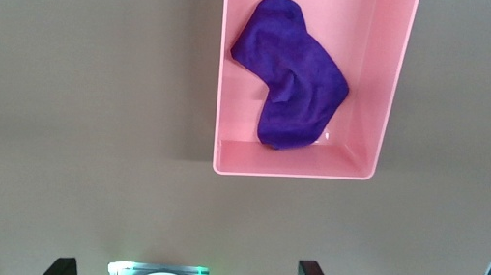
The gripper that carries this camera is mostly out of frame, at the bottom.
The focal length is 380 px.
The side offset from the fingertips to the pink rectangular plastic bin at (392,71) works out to 0.25 m to the right.
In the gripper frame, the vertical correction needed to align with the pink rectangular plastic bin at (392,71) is 0.10 m up.
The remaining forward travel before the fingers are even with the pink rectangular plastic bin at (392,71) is 0.35 m.
